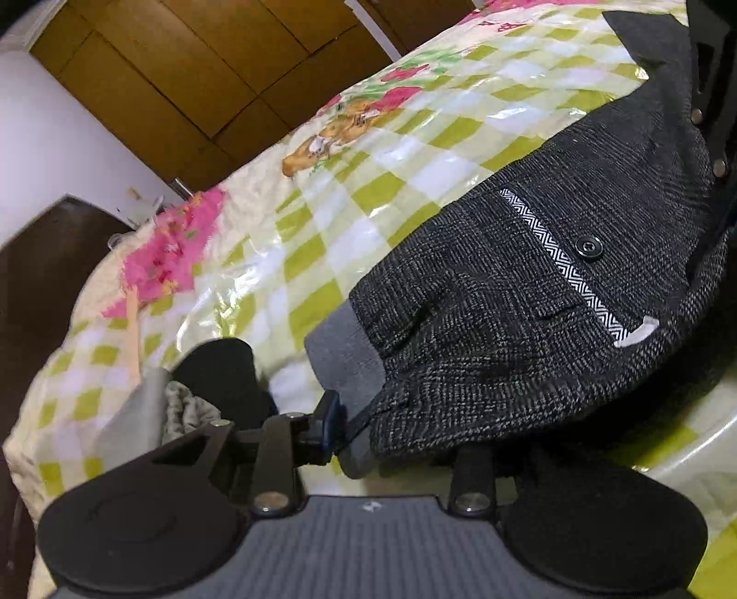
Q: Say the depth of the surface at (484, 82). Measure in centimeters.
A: approximately 36.0cm
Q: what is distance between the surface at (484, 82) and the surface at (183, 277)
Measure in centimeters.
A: approximately 61.5cm
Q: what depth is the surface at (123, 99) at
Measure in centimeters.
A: approximately 142.2cm
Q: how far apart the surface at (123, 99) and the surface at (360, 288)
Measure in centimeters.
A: approximately 245.7cm
